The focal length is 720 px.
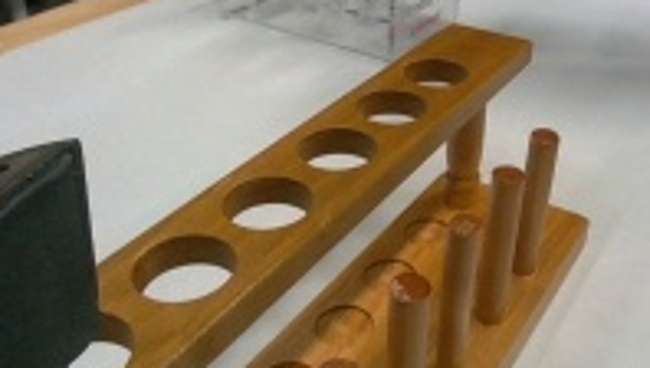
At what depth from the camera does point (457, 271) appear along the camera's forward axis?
0.632 feet

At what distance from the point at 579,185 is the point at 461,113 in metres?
0.133

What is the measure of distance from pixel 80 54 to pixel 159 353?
38.0cm

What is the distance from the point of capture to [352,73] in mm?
440

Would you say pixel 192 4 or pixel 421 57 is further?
pixel 192 4

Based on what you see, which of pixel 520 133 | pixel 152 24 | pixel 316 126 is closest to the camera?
pixel 316 126

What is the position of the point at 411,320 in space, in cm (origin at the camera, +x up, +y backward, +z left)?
(-3.2, -16.9, -2.1)

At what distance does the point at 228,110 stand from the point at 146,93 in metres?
0.055

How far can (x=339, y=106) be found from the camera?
0.730 feet

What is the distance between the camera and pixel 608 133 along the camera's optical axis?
1.211ft

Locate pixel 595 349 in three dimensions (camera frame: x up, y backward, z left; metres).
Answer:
(-0.058, -0.248, -0.095)

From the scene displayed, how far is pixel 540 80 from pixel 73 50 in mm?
305

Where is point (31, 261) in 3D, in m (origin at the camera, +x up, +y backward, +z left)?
(-0.008, -0.075, 0.030)

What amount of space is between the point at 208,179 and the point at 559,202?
0.545 ft

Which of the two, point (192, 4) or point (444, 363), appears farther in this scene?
point (192, 4)

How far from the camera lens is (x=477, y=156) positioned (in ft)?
0.910

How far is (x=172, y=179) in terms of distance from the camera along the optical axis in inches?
13.79

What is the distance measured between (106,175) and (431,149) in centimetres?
19.8

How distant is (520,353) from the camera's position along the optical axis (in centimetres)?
24.9

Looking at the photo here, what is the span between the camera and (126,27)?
0.519 metres

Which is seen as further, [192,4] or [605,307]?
[192,4]

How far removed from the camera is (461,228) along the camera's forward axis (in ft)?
0.618

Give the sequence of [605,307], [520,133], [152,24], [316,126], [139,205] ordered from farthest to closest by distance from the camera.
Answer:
[152,24], [520,133], [139,205], [605,307], [316,126]
